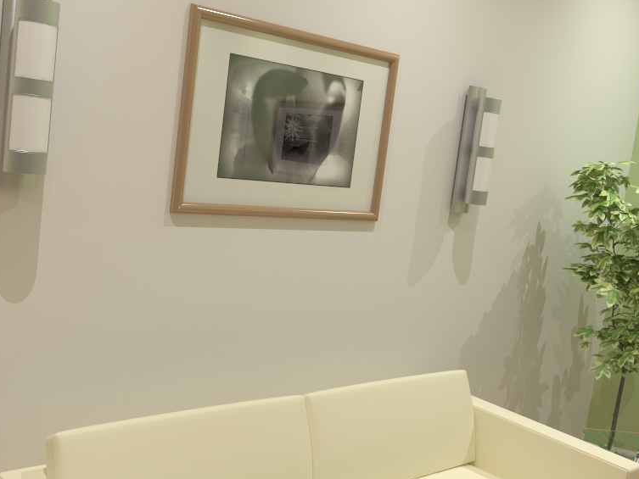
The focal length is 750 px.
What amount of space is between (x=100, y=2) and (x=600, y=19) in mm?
2865

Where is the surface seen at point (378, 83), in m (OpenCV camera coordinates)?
(0.24, -0.64, 3.08)

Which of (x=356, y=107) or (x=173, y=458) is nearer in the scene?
(x=173, y=458)

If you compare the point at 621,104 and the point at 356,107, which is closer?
the point at 356,107

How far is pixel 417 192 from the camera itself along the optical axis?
11.0 ft

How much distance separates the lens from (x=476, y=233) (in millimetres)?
3682

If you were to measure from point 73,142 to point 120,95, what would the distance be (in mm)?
215

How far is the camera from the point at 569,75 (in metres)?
3.97

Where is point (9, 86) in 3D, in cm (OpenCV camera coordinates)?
(-85, -42, 203)

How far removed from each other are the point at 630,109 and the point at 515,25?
1.24 m

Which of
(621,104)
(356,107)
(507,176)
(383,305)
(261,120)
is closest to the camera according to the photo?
(261,120)

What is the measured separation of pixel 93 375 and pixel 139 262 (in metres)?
0.40

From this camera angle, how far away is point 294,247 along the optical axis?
294cm

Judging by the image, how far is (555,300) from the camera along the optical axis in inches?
168

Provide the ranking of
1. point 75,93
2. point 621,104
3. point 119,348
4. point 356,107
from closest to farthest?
point 75,93 → point 119,348 → point 356,107 → point 621,104

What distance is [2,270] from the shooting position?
2206mm

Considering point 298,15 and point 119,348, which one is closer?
point 119,348

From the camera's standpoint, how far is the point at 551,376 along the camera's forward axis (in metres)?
4.37

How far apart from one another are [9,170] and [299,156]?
1144 millimetres

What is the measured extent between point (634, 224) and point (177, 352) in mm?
2715

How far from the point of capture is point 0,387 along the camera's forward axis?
7.43ft

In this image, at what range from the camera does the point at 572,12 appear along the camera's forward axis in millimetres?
3893

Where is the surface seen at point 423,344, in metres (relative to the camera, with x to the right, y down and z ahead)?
(0.48, 0.49, 3.56)
